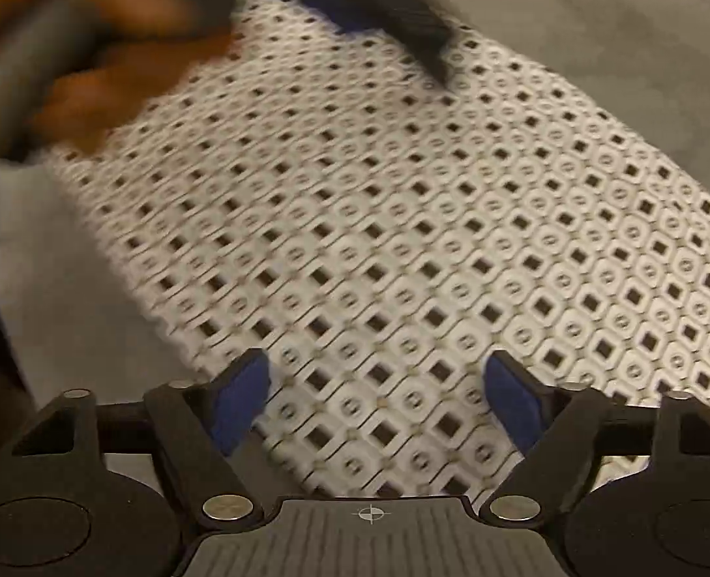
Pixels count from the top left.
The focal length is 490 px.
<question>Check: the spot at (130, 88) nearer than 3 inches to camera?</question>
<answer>No.</answer>
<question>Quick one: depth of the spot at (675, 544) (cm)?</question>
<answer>4.8 centimetres.</answer>
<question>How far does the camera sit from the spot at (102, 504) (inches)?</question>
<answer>2.3 inches.</answer>
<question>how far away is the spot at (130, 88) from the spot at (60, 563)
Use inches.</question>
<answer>5.7 inches.</answer>
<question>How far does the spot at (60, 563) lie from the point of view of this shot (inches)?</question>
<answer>1.8 inches.</answer>
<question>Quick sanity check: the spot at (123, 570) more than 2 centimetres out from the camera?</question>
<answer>Yes.</answer>
